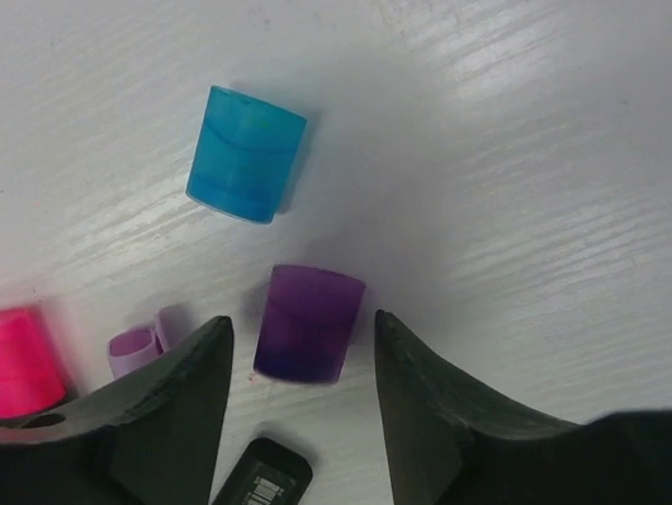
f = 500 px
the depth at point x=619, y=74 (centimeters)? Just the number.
13.0
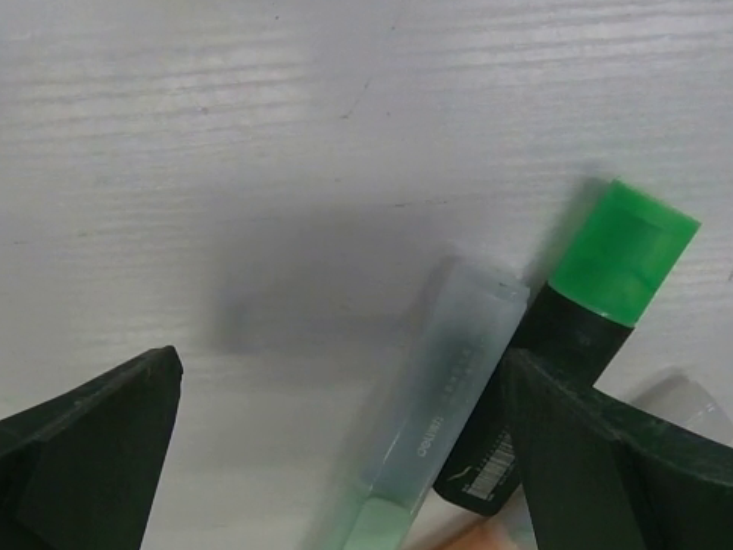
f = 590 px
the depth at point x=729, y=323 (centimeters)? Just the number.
17.2
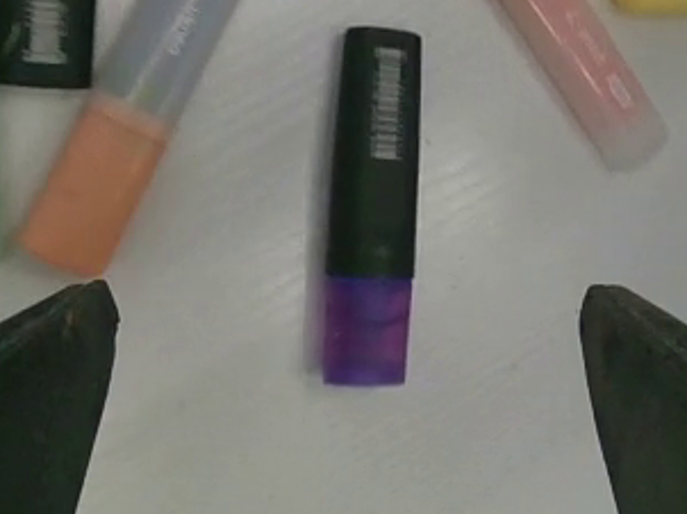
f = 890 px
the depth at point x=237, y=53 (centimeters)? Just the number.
25.1
